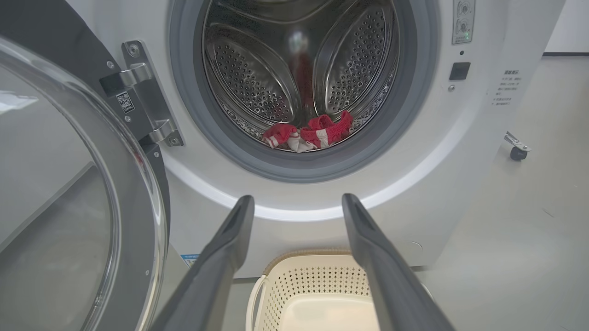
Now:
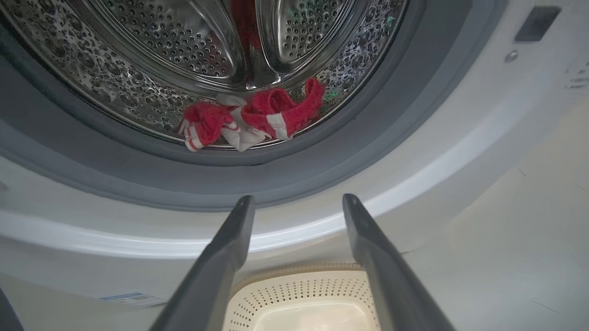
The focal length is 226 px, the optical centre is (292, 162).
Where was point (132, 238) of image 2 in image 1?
[227, 195]
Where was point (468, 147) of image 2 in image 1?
[443, 148]
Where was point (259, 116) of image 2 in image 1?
[311, 131]
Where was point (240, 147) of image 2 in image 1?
[298, 150]
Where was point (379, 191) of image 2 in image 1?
[388, 184]
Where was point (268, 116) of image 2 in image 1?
[316, 131]
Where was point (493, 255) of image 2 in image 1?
[523, 290]
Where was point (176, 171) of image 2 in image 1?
[262, 152]
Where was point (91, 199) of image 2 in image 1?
[220, 158]
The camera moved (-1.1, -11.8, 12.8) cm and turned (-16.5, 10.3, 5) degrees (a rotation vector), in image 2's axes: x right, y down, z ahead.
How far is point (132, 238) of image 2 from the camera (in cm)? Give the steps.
Match in image 1: (227, 195)
Lens distortion: small
Corrected for the turn = (227, 195) rotated by (16.5, -10.3, -5) degrees = (181, 137)
Parallax in y = 137 - 238 = -101 px
Pixels from centre = 137 - 162 = -25 px
Depth = (focal length × move down - pixels from centre × move ahead) / parallax = (226 × (-11.8) - (-25) × 12.8) / (-101) = (-2666.8 - (-320)) / (-101) = -2346.8 / (-101) = 23.2 cm
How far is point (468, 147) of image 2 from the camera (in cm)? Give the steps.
Match in image 1: (443, 148)
Lens distortion: small
Corrected for the turn = (443, 148) rotated by (16.5, -10.3, -5) degrees = (393, 73)
Parallax in x = 393 - 468 = -75 px
Pixels from centre = 393 - 292 = 101 px
Depth = (focal length × move right - pixels from centre × move ahead) / parallax = (226 × (-1.1) - 101 × 12.8) / (-75) = (-248.6 - 1292.8) / (-75) = -1541.4 / (-75) = 20.6 cm
